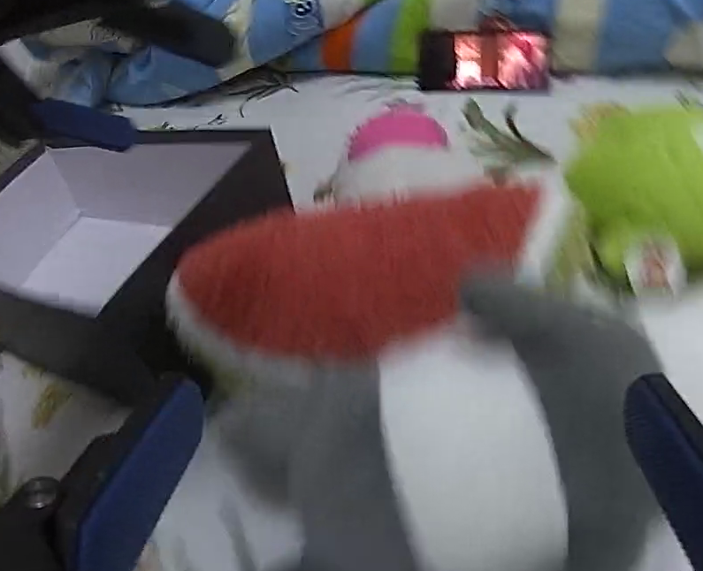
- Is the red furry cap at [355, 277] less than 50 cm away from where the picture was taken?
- yep
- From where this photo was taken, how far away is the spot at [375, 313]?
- 26.5 cm
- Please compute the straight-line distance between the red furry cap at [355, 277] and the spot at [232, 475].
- 15.5 cm
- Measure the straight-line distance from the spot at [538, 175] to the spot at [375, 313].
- 26.7 cm
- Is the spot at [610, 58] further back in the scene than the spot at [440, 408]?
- yep
